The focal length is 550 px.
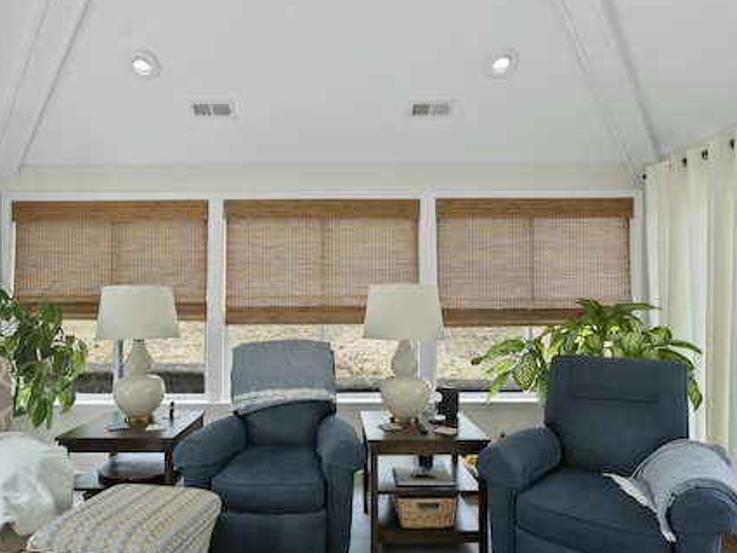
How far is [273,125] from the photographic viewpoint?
362 centimetres

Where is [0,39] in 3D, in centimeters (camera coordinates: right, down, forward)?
(-197, -127, 285)

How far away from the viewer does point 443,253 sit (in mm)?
3957

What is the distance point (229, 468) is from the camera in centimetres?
251

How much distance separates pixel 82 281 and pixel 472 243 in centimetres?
277

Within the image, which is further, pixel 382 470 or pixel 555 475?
pixel 382 470

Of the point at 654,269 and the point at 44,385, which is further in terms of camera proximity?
the point at 654,269

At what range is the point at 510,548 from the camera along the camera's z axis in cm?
231

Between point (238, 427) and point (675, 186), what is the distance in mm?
3110

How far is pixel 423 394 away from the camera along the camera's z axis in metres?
2.92

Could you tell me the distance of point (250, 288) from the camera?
150 inches

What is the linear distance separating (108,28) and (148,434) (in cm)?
223

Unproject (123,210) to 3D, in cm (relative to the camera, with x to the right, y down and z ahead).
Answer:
(-171, -46, 373)

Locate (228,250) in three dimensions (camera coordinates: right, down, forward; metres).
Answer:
(-1.00, -0.18, 3.81)

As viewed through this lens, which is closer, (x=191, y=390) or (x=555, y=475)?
(x=555, y=475)

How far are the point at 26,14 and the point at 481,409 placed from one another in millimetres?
3668

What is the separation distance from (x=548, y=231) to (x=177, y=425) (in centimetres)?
282

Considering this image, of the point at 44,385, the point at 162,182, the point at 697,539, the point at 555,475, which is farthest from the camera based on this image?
the point at 162,182

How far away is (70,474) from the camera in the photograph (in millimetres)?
2086

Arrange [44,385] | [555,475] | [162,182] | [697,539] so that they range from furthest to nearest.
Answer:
[162,182] → [44,385] → [555,475] → [697,539]

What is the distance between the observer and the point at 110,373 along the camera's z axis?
4067 millimetres

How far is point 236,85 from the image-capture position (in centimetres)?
337

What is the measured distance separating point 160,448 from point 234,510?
51 centimetres
